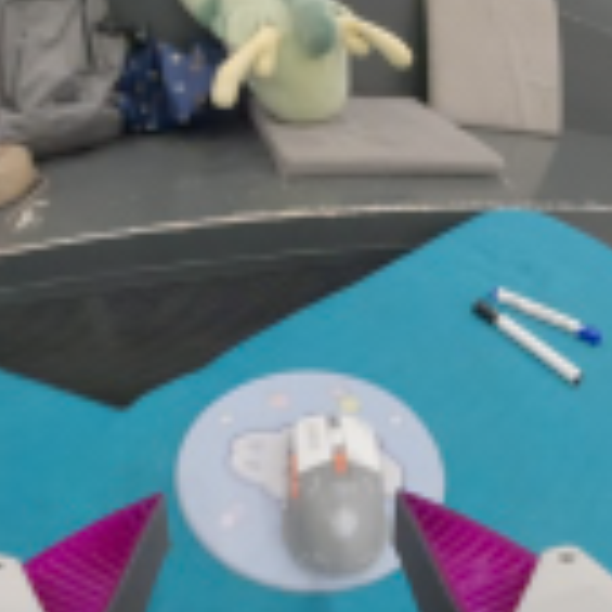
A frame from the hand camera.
[request] I want to know how far pixel x=495, y=121 is from the camera. Report lengths in millimetres. Roughly is fine. Number only.
[reply] 1171
[request] Order pixel x=268, y=203 and pixel x=408, y=40 by distance to the camera: which is closest?
[reply] pixel x=268, y=203
[request] Is the camera more than 1400 millimetres away from pixel x=284, y=105? (Y/N)
[reply] N
[request] What's the depth to pixel x=484, y=192 in millimetres? Roughly is fine. Number only.
[reply] 803
[request] I'm wondering how far pixel x=484, y=192 is from pixel x=408, y=40. Report lengths in millimetres. Roughly is fine. Number only.
[reply] 575
